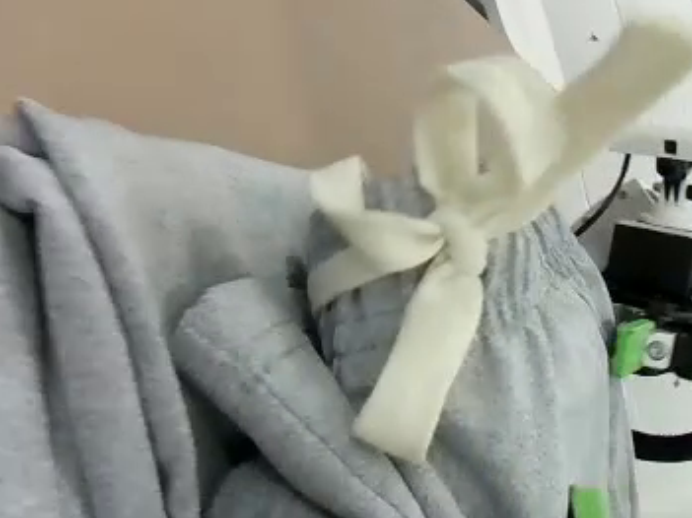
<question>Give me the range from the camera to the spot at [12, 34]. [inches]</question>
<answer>Looks like 5.0 inches.</answer>
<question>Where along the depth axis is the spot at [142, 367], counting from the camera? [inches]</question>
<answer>Depth: 4.8 inches.</answer>
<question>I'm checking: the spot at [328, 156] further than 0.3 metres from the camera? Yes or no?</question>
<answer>No.</answer>
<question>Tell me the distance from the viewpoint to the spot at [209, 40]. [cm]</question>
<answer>Depth: 19.3 centimetres.</answer>
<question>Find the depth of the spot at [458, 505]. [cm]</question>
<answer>Its depth is about 11.8 centimetres.</answer>
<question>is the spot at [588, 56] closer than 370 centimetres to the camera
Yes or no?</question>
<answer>Yes.</answer>
